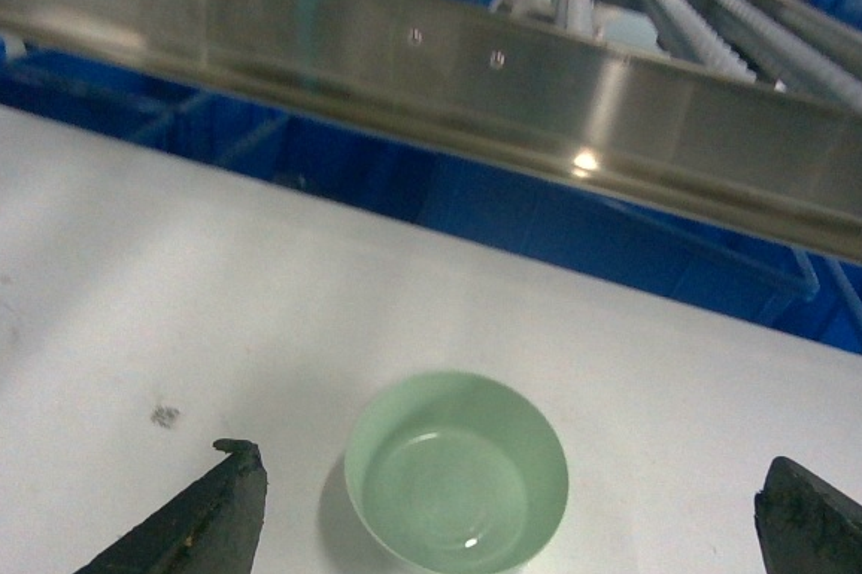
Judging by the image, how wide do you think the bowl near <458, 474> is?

118 millimetres.

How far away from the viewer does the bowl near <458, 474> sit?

356 millimetres.

